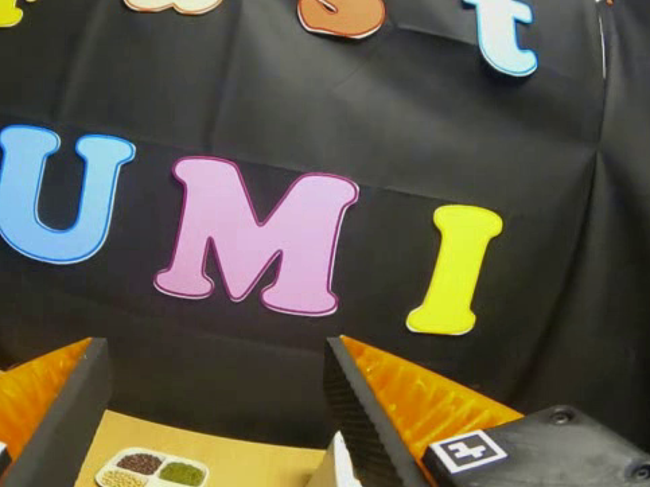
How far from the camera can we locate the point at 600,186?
97.0 centimetres

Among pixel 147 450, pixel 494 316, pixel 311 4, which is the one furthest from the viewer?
pixel 494 316

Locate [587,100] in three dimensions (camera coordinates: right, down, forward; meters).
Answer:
(0.706, -0.370, 0.944)

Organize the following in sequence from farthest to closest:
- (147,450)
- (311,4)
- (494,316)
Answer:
(494,316) > (311,4) > (147,450)

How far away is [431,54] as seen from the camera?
2.757ft

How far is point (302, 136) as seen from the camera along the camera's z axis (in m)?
0.821

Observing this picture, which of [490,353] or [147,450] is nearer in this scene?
[147,450]

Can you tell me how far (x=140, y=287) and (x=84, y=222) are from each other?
19.1 centimetres

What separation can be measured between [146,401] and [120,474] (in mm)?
310

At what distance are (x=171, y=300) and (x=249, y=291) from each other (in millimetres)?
159

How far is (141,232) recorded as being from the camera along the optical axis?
2.666 ft

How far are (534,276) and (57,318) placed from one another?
1.094 m

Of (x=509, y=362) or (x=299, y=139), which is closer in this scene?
(x=299, y=139)

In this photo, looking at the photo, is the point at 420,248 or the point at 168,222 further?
the point at 420,248

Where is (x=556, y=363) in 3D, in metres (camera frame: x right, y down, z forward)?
(0.623, 0.384, 1.014)

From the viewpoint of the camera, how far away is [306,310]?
891 millimetres

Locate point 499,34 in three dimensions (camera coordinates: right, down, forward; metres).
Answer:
(0.437, -0.519, 0.863)

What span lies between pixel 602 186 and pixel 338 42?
2.550 feet

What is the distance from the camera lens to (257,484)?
0.652 m

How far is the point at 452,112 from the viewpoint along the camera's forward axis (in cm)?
87.3

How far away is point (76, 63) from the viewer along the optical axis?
0.722 metres

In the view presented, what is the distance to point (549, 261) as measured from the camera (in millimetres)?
994

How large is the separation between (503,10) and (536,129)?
0.332m
